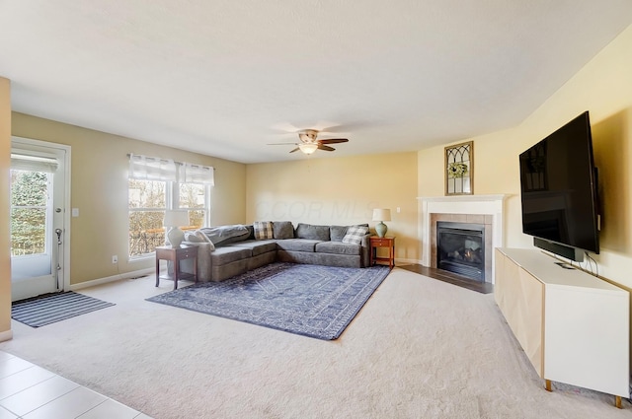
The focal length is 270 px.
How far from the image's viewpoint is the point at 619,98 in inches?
74.1

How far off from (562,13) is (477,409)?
98.8 inches

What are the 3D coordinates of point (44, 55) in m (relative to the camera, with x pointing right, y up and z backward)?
(-2.17, 1.23, -2.14)

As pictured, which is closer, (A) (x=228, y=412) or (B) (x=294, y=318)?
(A) (x=228, y=412)

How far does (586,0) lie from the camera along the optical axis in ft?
5.14

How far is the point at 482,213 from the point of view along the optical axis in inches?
175

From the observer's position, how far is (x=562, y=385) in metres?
1.89

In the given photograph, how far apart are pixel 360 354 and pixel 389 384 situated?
1.34ft

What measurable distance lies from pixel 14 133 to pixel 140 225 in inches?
79.8

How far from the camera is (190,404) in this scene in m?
1.67

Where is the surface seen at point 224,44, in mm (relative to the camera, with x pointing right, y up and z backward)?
(-674, 1217, -1971)

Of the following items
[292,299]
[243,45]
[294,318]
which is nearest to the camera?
[243,45]

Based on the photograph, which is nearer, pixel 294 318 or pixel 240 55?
pixel 240 55

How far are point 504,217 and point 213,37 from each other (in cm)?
443

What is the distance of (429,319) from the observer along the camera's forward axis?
291 cm

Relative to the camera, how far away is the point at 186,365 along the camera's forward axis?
6.85 feet

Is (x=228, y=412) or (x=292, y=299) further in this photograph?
(x=292, y=299)

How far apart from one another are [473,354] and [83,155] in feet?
18.3

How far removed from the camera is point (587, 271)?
87.0 inches

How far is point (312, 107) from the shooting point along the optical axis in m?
3.23

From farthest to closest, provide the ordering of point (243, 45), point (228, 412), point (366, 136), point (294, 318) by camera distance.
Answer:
point (366, 136) > point (294, 318) > point (243, 45) > point (228, 412)

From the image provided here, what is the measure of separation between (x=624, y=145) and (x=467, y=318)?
2028 mm

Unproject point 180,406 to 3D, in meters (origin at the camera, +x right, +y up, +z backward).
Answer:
(-0.84, -1.22, -1.65)
